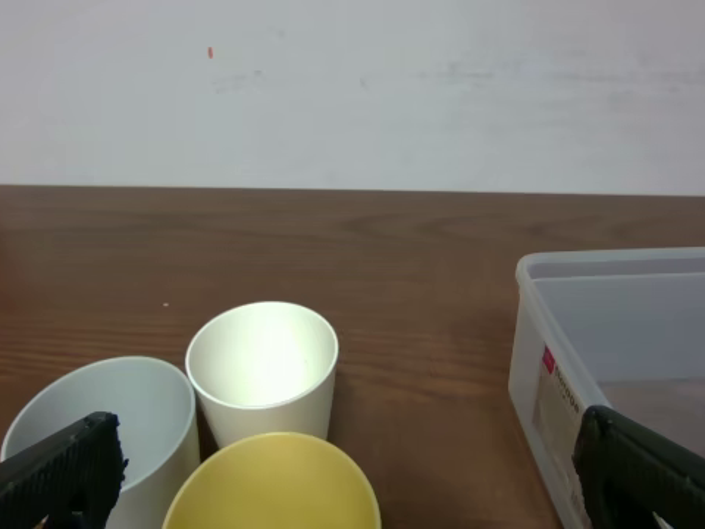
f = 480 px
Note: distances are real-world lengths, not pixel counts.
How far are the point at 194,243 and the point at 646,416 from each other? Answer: Best guess: 0.424 metres.
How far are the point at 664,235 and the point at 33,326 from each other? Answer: Best guess: 0.613 metres.
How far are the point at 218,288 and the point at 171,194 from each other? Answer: Best guess: 0.238 metres.
